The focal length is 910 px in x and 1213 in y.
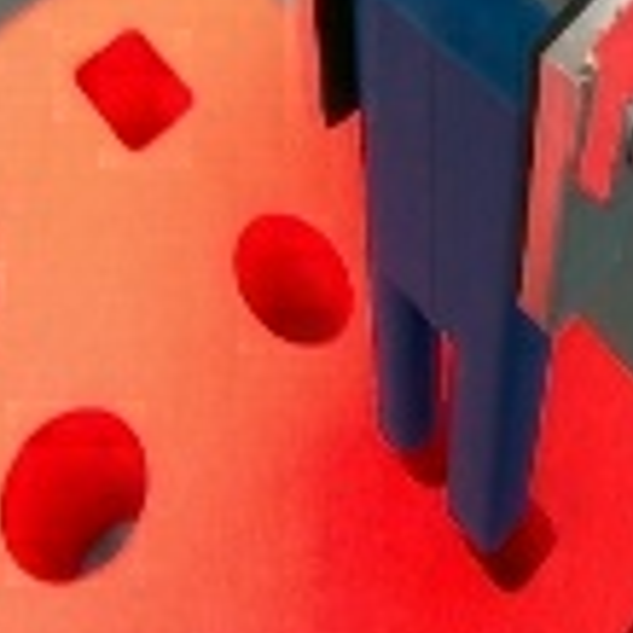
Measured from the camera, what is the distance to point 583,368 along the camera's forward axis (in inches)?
8.95

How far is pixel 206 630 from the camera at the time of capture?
0.21m

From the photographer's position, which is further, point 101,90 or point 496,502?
point 101,90

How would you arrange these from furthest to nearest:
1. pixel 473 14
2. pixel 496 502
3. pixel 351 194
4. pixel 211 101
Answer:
pixel 211 101
pixel 351 194
pixel 496 502
pixel 473 14

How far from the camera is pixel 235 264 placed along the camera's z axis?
254 mm

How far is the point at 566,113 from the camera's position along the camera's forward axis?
0.11 m

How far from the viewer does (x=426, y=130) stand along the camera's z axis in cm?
13.7

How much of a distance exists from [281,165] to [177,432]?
0.07 metres

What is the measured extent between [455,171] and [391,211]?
0.073 ft

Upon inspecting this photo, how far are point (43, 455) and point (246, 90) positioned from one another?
0.330 feet

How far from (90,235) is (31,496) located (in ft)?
0.19

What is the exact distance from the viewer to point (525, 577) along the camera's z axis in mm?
225

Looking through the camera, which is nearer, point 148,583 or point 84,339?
point 148,583

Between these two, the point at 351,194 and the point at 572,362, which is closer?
the point at 572,362

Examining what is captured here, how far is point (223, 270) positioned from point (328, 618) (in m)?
0.08

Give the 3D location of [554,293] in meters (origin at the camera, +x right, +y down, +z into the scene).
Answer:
(0.034, -0.002, 0.126)

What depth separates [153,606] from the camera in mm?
212

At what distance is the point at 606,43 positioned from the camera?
10.2 centimetres

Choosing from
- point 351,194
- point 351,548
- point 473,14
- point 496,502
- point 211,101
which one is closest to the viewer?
point 473,14

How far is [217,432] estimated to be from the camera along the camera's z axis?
0.753 ft

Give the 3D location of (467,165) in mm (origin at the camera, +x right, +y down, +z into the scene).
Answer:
(22, -17, 132)

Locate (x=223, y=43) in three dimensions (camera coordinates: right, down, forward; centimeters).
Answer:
(-2.8, -6.4, 28.9)

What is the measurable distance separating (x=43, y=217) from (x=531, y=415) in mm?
157
